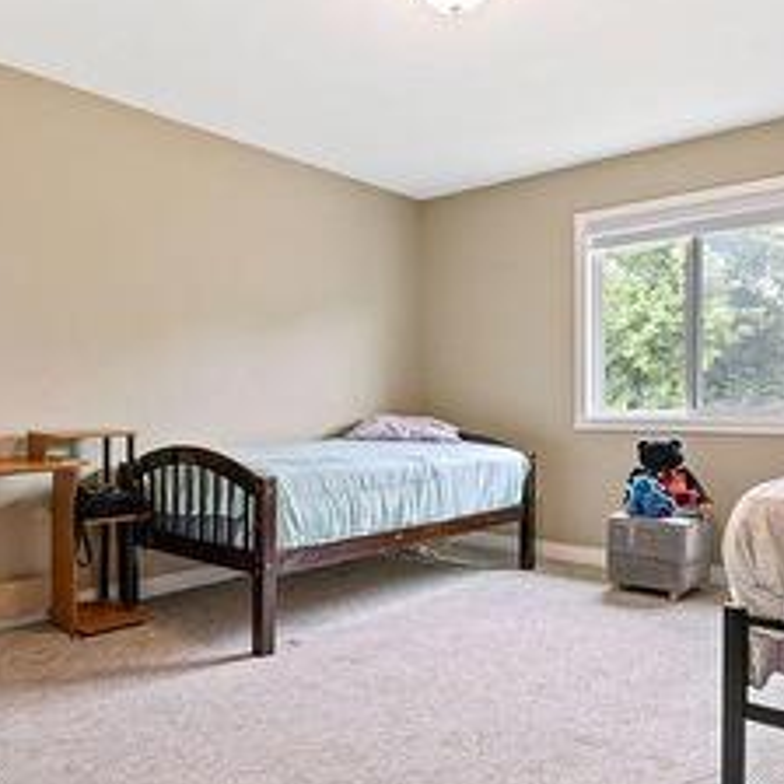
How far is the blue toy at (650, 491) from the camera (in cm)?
361.5
